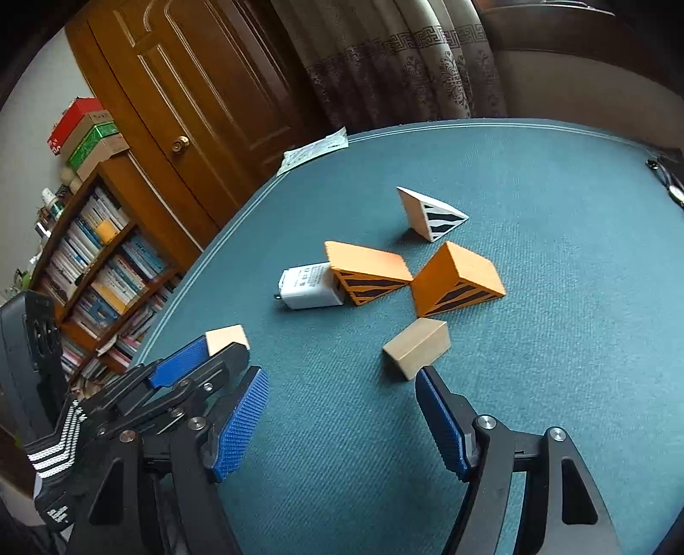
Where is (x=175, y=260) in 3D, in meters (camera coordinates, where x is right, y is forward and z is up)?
(-0.633, 0.845, 0.151)

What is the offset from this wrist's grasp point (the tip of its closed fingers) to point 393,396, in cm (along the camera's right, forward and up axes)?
(2.6, 0.4, -1.5)

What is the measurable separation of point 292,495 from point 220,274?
266mm

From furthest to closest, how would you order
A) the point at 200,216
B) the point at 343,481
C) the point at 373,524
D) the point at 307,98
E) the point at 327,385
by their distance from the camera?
the point at 200,216, the point at 307,98, the point at 327,385, the point at 343,481, the point at 373,524

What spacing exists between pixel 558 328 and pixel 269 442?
184 mm

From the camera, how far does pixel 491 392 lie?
111 millimetres

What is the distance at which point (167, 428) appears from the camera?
0.271 feet

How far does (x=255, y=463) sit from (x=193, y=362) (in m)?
0.09

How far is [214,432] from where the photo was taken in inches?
2.73

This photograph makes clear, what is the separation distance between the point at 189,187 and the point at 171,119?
0.996 feet

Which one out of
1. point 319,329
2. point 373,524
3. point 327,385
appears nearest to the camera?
point 373,524

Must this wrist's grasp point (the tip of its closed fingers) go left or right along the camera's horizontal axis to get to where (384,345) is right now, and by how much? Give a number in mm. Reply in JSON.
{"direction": "right", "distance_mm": 23}

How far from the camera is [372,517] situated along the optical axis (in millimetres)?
96

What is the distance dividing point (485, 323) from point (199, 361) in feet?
0.64

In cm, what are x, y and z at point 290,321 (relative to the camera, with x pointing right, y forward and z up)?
(-4.1, 20.1, -1.6)

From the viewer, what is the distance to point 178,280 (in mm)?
941

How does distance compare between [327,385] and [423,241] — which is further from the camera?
[423,241]

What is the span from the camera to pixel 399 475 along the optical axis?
10.6cm

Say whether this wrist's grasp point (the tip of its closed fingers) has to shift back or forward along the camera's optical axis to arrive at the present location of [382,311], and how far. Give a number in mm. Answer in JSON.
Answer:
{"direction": "forward", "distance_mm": 42}

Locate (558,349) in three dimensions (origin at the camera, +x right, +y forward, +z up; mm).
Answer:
(115, 105, -26)

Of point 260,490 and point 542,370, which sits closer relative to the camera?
point 542,370

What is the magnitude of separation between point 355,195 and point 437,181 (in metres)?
0.09

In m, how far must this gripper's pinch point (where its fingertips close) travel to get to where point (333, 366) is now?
0.03

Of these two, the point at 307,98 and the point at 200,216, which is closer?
the point at 307,98

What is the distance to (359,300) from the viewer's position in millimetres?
178

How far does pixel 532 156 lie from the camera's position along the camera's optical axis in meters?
0.20

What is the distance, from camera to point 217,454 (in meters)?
0.06
